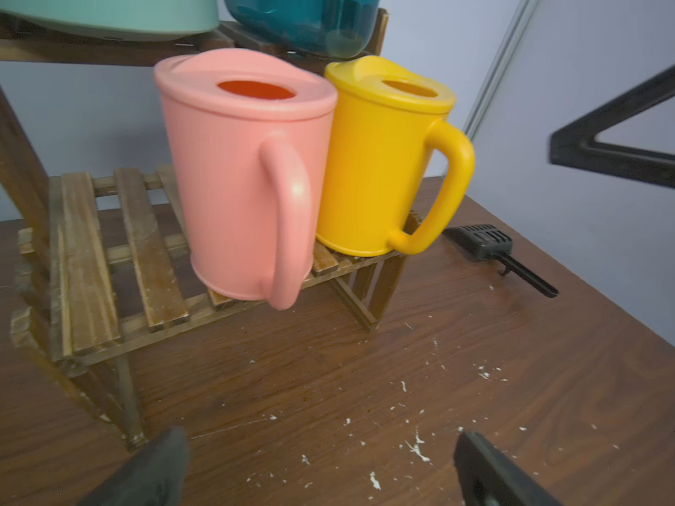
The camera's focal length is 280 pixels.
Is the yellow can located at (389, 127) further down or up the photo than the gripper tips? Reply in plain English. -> The yellow can located at (389, 127) is further up in the photo.
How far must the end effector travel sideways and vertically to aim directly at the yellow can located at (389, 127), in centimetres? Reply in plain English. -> Centering the claw on the yellow can located at (389, 127) means moving it 4.8 centimetres to the right and 8.4 centimetres up.
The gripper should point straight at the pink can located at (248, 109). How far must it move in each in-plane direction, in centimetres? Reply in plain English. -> The end effector points straight at the pink can located at (248, 109) after shifting 3.0 centimetres to the left and 9.2 centimetres up.
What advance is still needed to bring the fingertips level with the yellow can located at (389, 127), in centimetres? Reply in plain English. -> Along where the gripper points, the separation between its tips and the yellow can located at (389, 127) is 14.6 centimetres.
